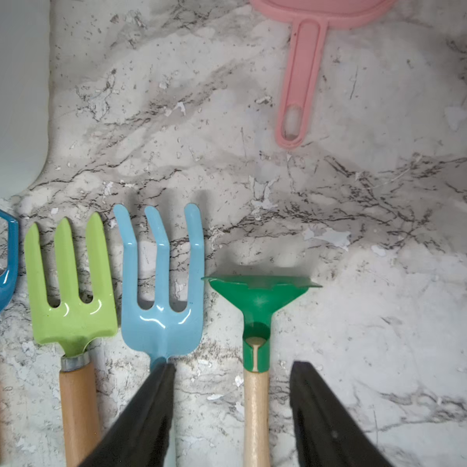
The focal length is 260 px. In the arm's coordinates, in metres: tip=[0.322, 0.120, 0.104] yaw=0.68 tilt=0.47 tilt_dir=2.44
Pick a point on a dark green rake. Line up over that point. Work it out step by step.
Dark green rake: pixel (258, 299)
Going straight down, the gripper lands at: (238, 309)
Error right in the picture ≈ 0.014 m
Error up in the picture ≈ 0.009 m
Picture right, in the arm's axes = (cos(yaw), sin(yaw)) = (cos(0.68), sin(0.68)) = (0.778, 0.629)
Picture up, in the arm's axes = (-sin(yaw), cos(yaw)) = (-0.629, 0.778)
Move = error right · picture right + error up · picture up = 0.014 · (0.778, 0.629) + 0.009 · (-0.629, 0.778) = (0.005, 0.016) m
New position = tip + move = (0.322, 0.120) + (0.005, 0.016) = (0.327, 0.136) m
Distance to move = √(0.005² + 0.016²) = 0.017 m
Lined up already (within 0.02 m)? 0.017 < 0.02, so yes
